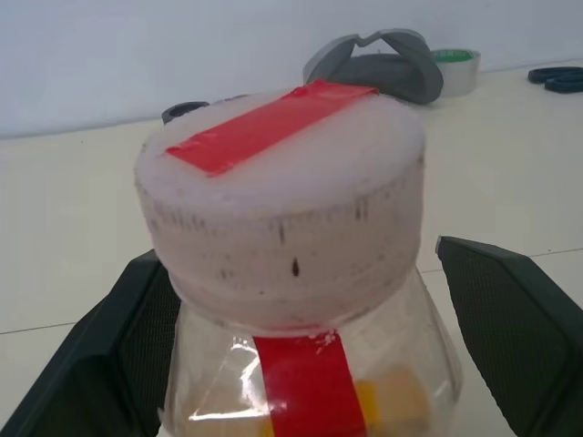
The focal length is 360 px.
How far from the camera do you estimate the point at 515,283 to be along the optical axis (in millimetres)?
69

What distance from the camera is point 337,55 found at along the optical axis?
44.2 centimetres

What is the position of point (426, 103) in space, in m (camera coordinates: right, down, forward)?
(0.169, -0.147, 0.444)

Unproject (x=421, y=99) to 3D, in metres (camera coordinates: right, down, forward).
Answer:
(0.160, -0.150, 0.440)

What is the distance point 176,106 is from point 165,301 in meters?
0.443

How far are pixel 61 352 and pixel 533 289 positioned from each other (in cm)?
8.5

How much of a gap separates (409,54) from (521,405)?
16.30 inches

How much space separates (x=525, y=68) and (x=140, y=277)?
639 mm

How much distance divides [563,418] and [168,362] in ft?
0.240

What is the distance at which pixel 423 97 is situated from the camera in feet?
1.438

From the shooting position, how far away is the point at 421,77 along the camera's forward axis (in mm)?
434

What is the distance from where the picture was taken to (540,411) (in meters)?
0.064

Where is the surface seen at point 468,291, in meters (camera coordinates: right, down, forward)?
(0.042, 0.017, 0.085)

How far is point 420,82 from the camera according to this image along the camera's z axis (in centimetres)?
43.5

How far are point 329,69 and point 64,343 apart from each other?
0.445 m

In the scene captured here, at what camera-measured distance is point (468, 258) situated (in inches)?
3.36

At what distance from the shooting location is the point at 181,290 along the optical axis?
7.1 cm

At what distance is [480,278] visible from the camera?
0.080 meters
